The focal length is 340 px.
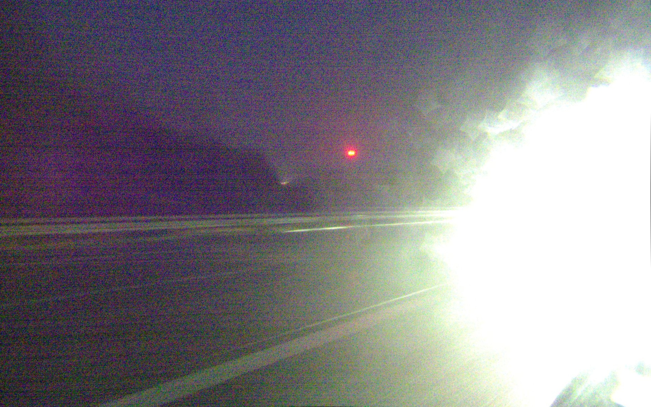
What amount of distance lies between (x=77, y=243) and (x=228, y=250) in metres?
5.33

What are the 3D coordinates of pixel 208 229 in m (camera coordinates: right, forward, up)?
(-5.00, 14.94, -1.26)

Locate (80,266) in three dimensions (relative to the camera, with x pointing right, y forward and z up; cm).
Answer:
(-537, 751, -143)

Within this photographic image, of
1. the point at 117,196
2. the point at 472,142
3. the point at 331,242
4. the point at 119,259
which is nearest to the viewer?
the point at 472,142

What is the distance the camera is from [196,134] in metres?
20.1

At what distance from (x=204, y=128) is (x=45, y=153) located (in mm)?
8139

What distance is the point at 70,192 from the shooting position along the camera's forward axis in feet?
51.4

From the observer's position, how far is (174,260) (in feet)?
27.6

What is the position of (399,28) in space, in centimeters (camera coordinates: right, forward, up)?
(24, 104, 51)

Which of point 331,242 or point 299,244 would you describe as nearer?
point 299,244

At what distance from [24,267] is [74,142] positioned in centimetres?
1235

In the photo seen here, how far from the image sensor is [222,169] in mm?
23434

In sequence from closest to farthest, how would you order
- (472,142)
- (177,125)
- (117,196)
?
(472,142) → (117,196) → (177,125)

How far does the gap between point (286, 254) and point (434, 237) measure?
8.18 m

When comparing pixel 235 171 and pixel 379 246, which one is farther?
pixel 235 171

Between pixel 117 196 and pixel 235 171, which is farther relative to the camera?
pixel 235 171

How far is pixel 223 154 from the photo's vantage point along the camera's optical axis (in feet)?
80.9

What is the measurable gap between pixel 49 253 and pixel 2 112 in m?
10.7

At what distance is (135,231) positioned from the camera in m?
13.3

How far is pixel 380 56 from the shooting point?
1066 millimetres

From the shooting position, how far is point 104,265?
7.53 metres

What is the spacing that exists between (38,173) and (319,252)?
1671 cm

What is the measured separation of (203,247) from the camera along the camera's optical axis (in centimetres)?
1073
